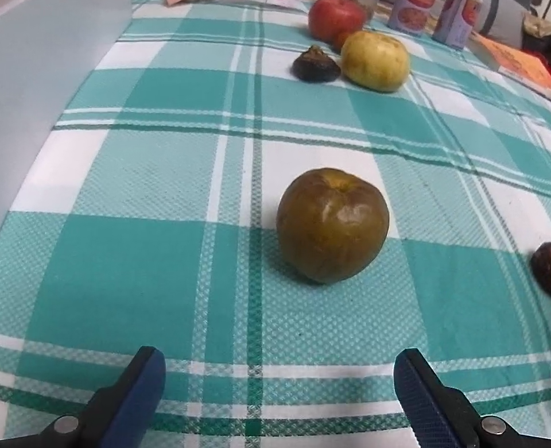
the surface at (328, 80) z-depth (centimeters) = 30.0
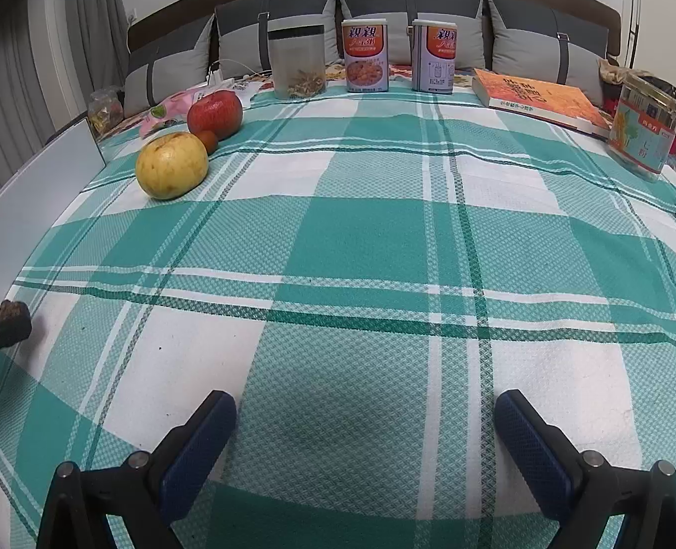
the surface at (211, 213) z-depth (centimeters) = 21.0
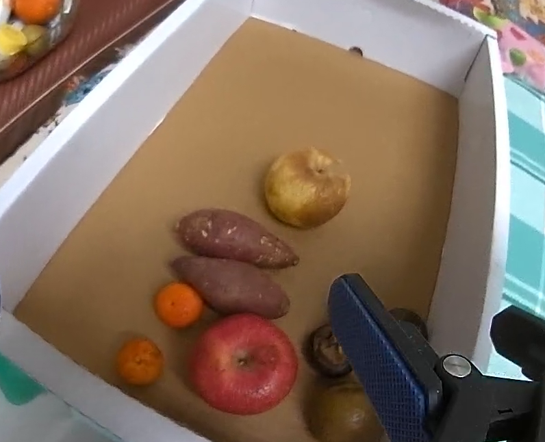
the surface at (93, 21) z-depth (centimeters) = 57.1
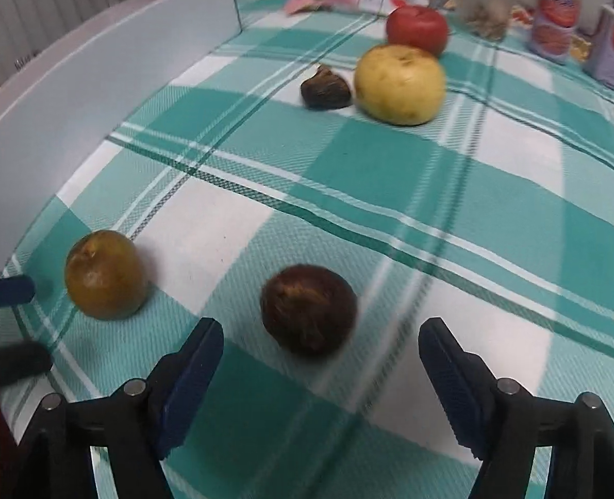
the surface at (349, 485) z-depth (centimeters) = 10.3
